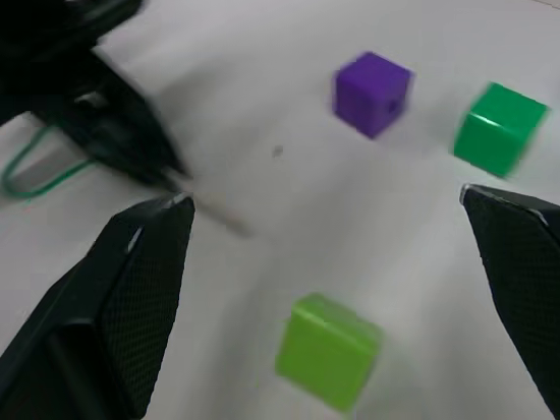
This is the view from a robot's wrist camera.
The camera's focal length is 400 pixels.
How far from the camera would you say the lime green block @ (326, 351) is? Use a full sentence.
The lime green block @ (326, 351) appears at a camera distance of 0.126 m.
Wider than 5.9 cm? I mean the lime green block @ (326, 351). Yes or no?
no
